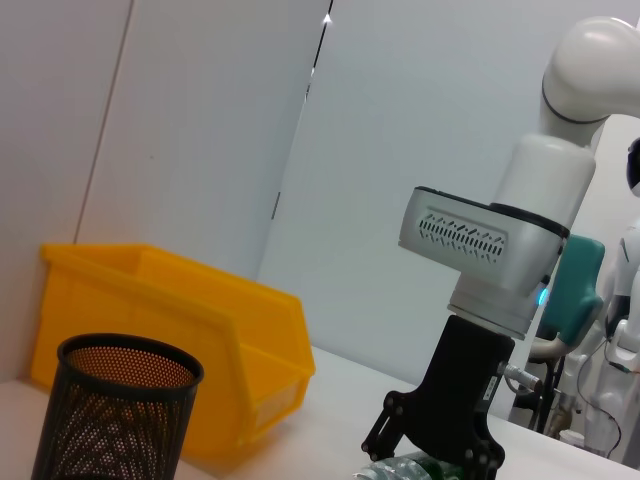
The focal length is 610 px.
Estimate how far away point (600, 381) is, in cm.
177.1
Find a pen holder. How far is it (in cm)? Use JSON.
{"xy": [115, 421], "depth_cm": 32.5}
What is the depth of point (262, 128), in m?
0.808
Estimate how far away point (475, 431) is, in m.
0.431
